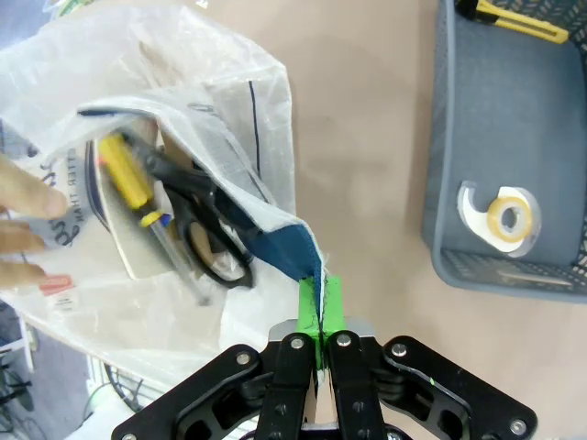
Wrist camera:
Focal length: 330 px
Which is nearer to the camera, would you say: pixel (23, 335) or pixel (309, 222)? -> pixel (309, 222)
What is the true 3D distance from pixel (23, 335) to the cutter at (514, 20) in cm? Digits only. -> 306.4
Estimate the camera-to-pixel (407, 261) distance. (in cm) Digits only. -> 34.6
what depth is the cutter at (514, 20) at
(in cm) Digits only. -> 28.7
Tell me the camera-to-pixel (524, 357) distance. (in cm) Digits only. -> 32.2
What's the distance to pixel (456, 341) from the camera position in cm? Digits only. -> 33.9
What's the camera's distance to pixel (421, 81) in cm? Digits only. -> 33.3
